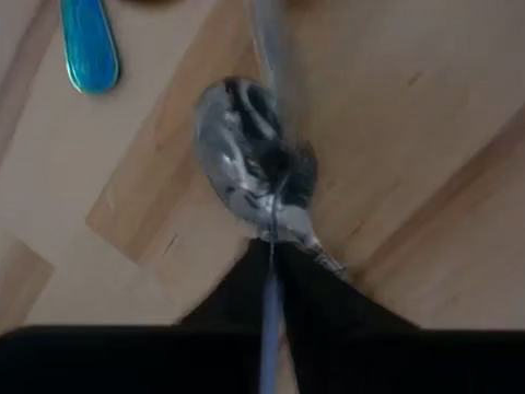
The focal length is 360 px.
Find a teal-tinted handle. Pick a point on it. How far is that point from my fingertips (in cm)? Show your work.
Where the fingertips would meet: pixel (278, 262), depth ≈ 11.0 cm
Teal-tinted handle: pixel (91, 49), depth ≈ 11.6 cm
Ahead = object depth - fingertip depth = 11.6 - 11.0 = 0.6 cm
Right of the fingertips ≈ -6.1 cm
Down from the fingertips ≈ -6.9 cm
Straight-line distance = √(ahead² + right² + down²) = √(0.6² + (-6.1)² + (-6.9)²) = 9.2 cm
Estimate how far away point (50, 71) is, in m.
0.12
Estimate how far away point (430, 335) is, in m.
0.04
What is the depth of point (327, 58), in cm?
10.8
